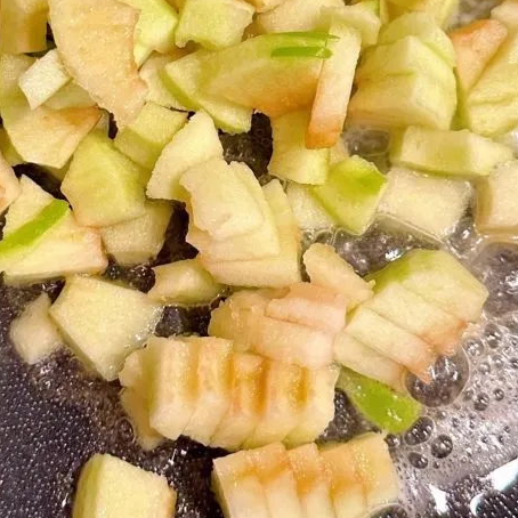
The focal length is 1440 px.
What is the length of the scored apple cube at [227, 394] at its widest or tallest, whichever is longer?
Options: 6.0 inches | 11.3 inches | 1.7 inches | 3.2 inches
1.7 inches
